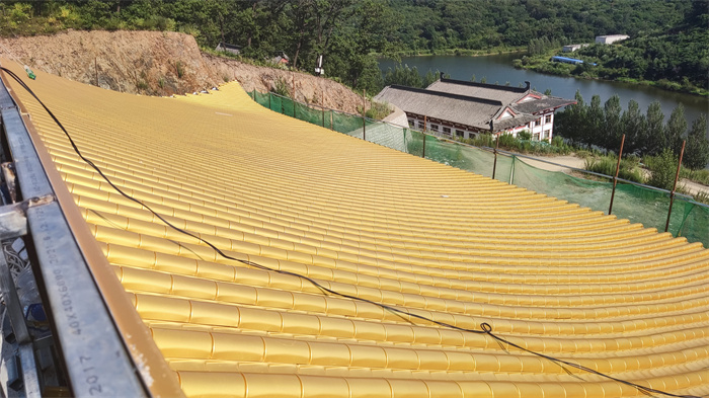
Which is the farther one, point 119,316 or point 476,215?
point 476,215

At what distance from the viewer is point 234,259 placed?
3.62 metres

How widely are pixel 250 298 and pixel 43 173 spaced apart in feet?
4.40

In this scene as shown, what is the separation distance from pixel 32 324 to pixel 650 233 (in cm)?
872

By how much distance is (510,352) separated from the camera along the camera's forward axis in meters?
3.84

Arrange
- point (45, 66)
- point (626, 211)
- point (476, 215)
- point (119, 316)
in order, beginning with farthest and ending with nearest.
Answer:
point (45, 66) > point (626, 211) > point (476, 215) > point (119, 316)

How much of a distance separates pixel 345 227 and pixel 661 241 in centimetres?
548

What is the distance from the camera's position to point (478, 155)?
51.0 feet

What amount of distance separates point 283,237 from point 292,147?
6406mm

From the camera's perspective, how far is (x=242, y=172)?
689cm

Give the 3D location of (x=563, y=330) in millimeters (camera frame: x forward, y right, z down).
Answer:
(4598, 1918, 1208)

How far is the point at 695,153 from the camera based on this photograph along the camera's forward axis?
1133 inches

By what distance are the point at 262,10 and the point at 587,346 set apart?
3404 cm

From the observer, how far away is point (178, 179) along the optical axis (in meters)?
5.32

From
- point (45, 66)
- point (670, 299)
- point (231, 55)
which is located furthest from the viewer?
point (231, 55)

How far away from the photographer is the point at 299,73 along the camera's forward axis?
26.0 metres

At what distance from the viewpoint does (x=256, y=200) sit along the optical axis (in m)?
5.64

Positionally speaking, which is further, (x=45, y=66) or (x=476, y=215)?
(x=45, y=66)

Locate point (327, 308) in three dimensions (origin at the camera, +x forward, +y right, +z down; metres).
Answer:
(3.48, -0.19, 0.76)

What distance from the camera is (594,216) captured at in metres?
8.80

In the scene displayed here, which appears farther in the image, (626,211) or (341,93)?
(341,93)

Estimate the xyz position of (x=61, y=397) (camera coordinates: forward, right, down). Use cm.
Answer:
(201, -117, 80)

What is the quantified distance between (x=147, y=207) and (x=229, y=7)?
34.9 metres
